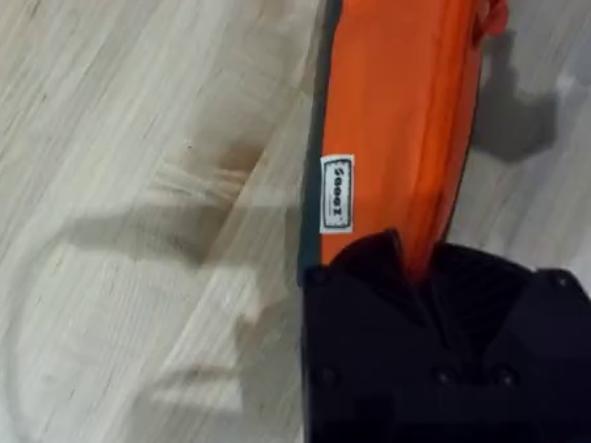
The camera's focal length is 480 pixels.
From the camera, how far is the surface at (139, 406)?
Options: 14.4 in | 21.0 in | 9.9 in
9.9 in
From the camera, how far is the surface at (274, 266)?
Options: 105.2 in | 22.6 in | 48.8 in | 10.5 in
10.5 in
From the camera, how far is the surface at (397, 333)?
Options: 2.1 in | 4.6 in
4.6 in
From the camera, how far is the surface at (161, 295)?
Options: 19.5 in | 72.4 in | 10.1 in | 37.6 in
10.1 in
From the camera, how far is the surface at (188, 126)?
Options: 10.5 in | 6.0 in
10.5 in
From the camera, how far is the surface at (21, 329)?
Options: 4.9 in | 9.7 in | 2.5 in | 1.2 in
9.7 in
